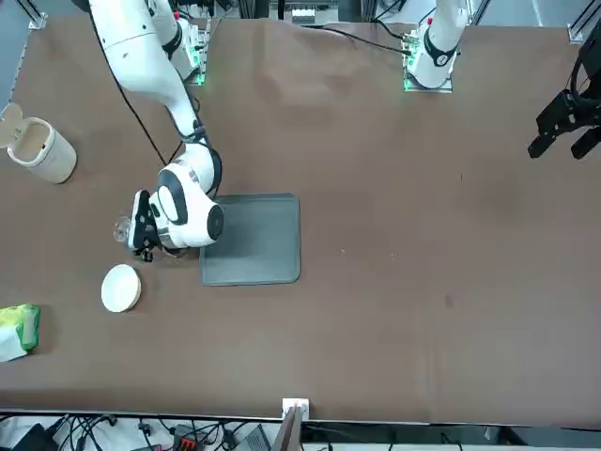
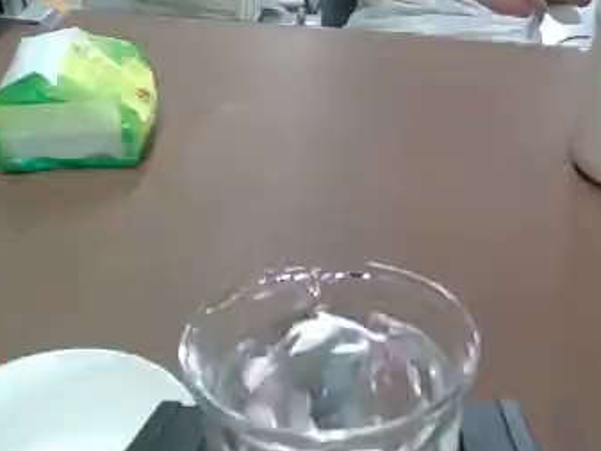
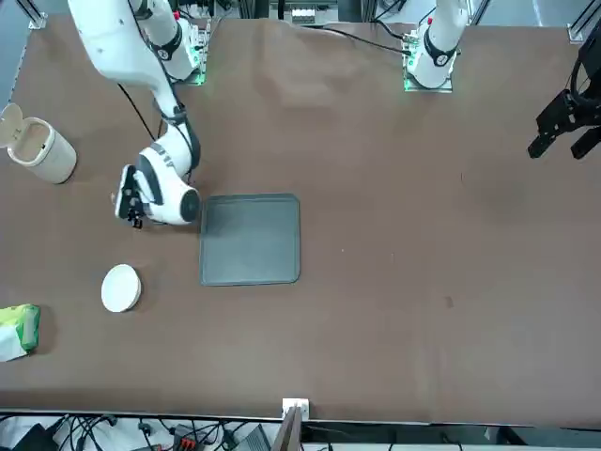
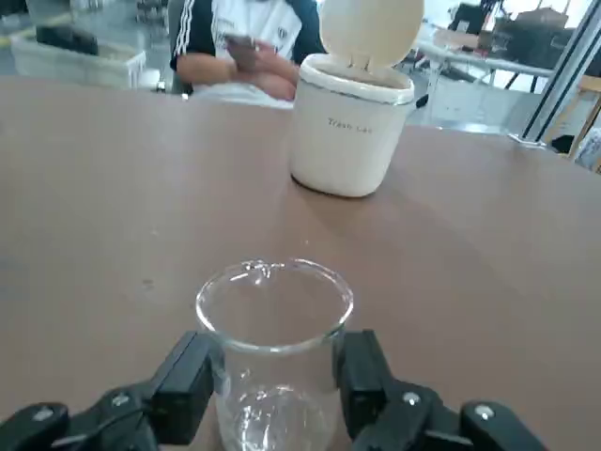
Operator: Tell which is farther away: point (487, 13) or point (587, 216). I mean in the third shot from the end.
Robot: point (487, 13)
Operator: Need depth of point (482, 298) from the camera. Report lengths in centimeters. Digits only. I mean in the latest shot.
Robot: 33.8
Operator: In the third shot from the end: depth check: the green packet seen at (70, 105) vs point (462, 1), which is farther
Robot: point (462, 1)
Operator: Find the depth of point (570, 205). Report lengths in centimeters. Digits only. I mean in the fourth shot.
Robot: 55.5
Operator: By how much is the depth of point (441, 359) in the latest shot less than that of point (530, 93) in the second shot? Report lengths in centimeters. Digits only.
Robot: 38.7
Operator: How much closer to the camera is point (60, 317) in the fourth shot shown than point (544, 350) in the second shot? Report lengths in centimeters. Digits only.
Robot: 13.7
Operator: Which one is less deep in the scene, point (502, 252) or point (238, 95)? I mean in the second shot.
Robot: point (502, 252)
